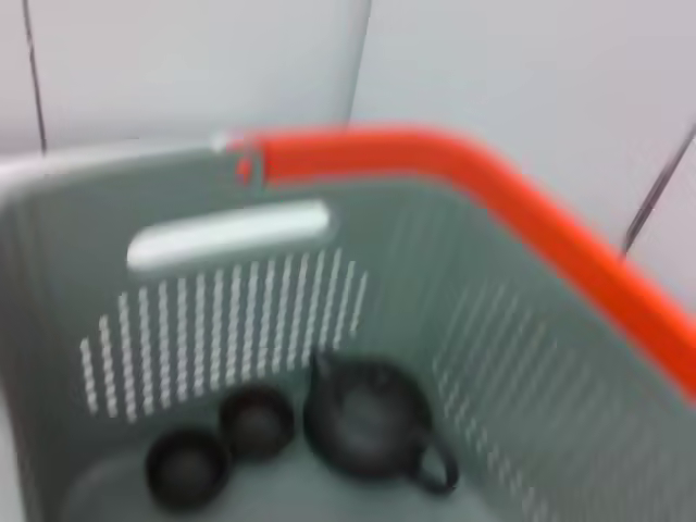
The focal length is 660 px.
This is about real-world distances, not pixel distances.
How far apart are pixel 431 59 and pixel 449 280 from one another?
29.4 cm

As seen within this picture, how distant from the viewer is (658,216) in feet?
1.416

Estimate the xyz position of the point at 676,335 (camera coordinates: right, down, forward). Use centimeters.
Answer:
(14.0, 3.1, 28.9)

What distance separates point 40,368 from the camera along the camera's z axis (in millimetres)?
304

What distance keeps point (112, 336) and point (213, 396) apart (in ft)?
0.318

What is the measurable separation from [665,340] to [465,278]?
0.422 ft

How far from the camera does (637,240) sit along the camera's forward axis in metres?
0.448

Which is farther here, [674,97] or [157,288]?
[674,97]

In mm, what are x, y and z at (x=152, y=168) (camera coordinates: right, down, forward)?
(-88, -42, 290)

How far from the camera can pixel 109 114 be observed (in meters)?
0.639

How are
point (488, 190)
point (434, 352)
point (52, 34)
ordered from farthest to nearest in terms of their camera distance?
point (52, 34) → point (434, 352) → point (488, 190)

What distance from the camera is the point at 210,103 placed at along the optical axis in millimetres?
684

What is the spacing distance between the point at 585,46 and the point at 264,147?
0.267 meters

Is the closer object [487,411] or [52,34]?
[487,411]

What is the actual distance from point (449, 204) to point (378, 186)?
0.045 metres

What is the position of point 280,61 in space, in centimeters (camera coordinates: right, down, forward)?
(-7.8, -21.2, 69.1)

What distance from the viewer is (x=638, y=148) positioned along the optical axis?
17.24 inches

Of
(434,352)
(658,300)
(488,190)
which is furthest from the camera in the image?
(434,352)

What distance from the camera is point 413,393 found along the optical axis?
16.52 inches

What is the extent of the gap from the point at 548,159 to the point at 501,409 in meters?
0.214

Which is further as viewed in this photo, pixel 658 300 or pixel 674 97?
pixel 674 97

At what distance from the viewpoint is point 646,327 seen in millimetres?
300

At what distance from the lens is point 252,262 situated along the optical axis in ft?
1.195
